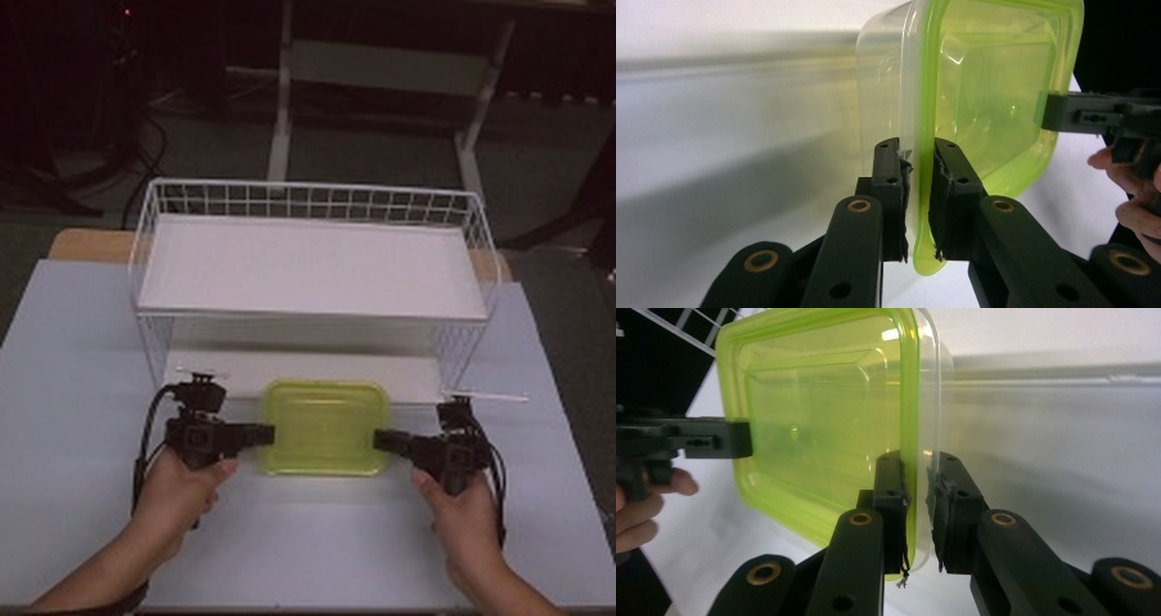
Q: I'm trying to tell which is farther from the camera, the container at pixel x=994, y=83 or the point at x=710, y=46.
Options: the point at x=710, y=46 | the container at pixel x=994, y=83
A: the container at pixel x=994, y=83
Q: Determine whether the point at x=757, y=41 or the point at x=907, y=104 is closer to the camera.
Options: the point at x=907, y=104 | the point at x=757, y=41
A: the point at x=907, y=104
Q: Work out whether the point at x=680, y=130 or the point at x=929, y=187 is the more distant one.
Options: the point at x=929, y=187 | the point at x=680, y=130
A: the point at x=680, y=130
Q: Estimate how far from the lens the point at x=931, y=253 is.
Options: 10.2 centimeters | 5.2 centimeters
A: 10.2 centimeters
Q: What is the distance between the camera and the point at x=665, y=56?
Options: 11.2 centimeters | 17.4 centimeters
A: 11.2 centimeters
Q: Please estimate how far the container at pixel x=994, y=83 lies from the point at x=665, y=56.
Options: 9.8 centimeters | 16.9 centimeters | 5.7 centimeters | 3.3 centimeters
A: 16.9 centimeters
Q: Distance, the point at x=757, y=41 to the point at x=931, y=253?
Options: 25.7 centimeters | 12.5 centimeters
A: 12.5 centimeters
